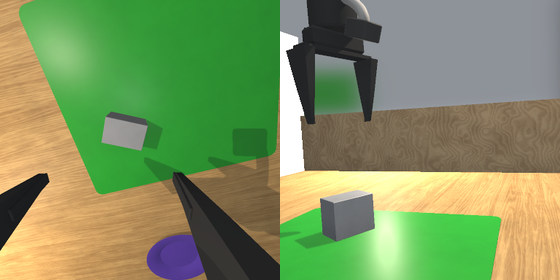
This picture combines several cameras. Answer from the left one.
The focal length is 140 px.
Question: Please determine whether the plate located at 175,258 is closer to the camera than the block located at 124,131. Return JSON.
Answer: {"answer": false}

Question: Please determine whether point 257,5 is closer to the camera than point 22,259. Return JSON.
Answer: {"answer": true}

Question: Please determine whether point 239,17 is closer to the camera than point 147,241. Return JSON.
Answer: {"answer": true}

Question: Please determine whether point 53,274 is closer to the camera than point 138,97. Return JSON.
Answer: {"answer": false}

